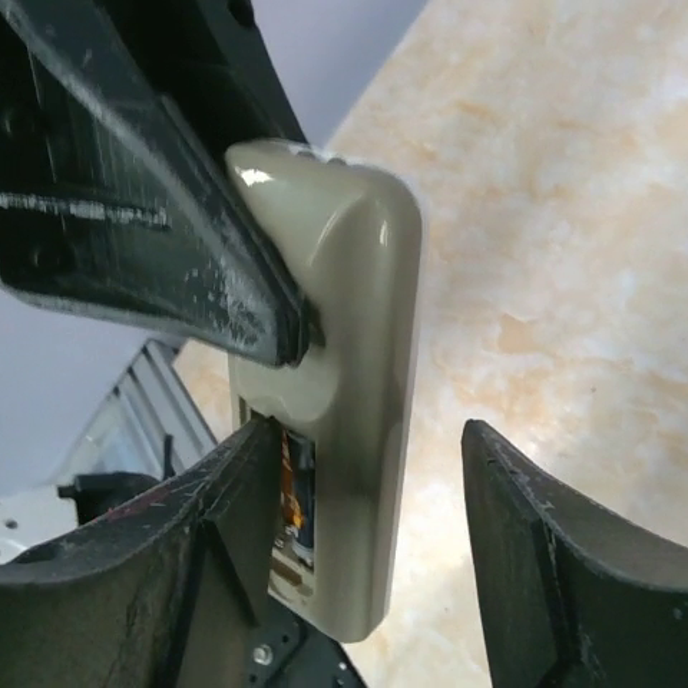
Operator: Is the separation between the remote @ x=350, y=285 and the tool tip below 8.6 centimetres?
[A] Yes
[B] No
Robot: [A]
